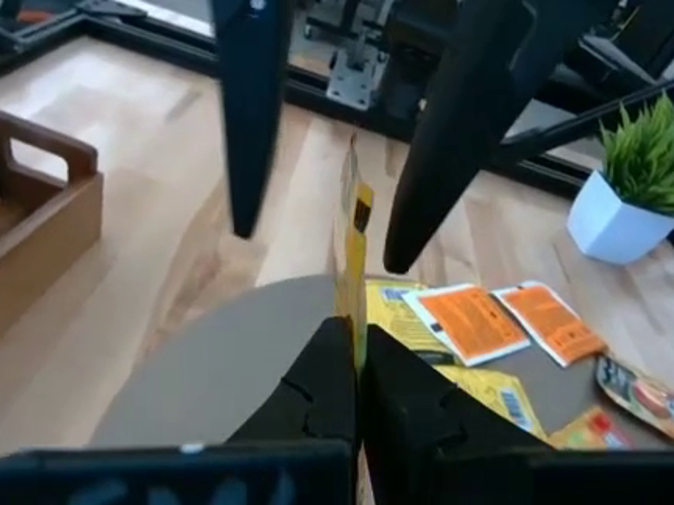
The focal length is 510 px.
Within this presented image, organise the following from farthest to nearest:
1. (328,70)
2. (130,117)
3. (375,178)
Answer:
1. (328,70)
2. (375,178)
3. (130,117)

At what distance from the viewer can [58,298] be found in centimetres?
27.5

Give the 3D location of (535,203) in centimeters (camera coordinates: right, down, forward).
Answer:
(22.3, -5.5, 57.8)

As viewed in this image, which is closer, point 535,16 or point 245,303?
point 535,16

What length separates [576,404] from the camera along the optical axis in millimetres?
342

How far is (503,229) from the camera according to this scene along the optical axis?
0.506 metres

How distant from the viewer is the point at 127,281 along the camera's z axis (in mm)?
300

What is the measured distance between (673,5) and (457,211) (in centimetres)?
386.4

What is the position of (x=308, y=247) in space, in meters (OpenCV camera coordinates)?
(-0.022, -0.004, 0.383)

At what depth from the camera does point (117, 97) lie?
46.6cm

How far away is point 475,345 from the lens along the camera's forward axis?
34.6cm

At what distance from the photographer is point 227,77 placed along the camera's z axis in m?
0.090

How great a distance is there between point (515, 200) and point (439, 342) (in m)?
0.290

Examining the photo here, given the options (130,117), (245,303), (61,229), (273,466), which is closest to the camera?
(273,466)

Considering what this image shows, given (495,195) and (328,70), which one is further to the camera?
(328,70)

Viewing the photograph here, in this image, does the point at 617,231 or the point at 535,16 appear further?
the point at 617,231

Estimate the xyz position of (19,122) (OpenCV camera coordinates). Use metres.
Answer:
(-0.182, -0.075, 0.279)

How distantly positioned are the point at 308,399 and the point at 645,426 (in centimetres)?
35.9

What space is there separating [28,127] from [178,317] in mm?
138

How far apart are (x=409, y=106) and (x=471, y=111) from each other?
1.688 feet

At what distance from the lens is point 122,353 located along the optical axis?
26.2 centimetres

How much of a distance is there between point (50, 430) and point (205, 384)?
7.4cm

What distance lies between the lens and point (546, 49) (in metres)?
0.086
